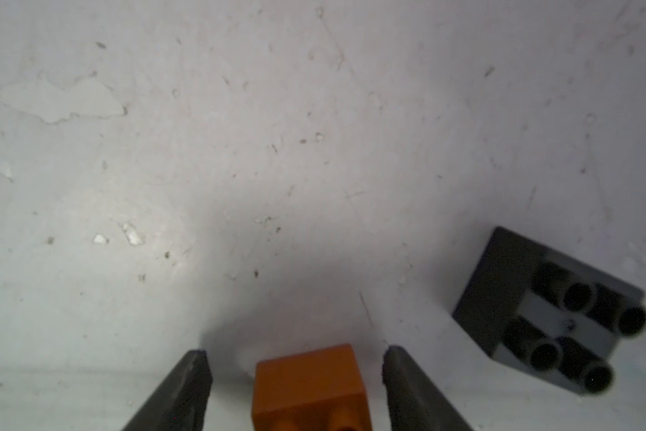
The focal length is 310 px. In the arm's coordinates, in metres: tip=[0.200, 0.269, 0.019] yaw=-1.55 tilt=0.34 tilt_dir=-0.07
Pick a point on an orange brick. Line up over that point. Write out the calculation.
Orange brick: at (310, 396)
Spot straight below the gripper: (294, 366)
Offset right in the image: about 0.004 m
Offset up in the image: about 0.000 m
Image right, in the arm's axes = (cos(yaw), sin(yaw)) = (cos(-1.55), sin(-1.55)) = (0.021, -1.000)
Image up, in the arm's axes = (-sin(yaw), cos(yaw)) = (1.000, 0.021)
Move = offset right * image right + offset up * image up = 0.004 * (0.021, -1.000) + 0.000 * (1.000, 0.021) = (0.000, -0.004) m
Goal = tip + move = (0.200, 0.269) + (0.000, -0.004) = (0.200, 0.265) m
Length of the move = sqrt(0.000^2 + (-0.004)^2) = 0.004 m
Lined up already (within 0.02 m)? 0.004 < 0.02, so yes
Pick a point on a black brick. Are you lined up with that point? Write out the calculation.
Black brick: at (542, 311)
Spot straight below the gripper: (294, 366)
Offset right in the image: about 0.064 m
Offset up in the image: about 0.024 m
Image right, in the arm's axes = (cos(yaw), sin(yaw)) = (cos(-1.55), sin(-1.55)) = (0.021, -1.000)
Image up, in the arm's axes = (-sin(yaw), cos(yaw)) = (1.000, 0.021)
Move = offset right * image right + offset up * image up = 0.064 * (0.021, -1.000) + 0.024 * (1.000, 0.021) = (0.025, -0.063) m
Goal = tip + move = (0.200, 0.269) + (0.025, -0.063) = (0.225, 0.206) m
Length of the move = sqrt(0.025^2 + (-0.063)^2) = 0.068 m
Lined up (within 0.02 m)? 0.068 >= 0.02, so no
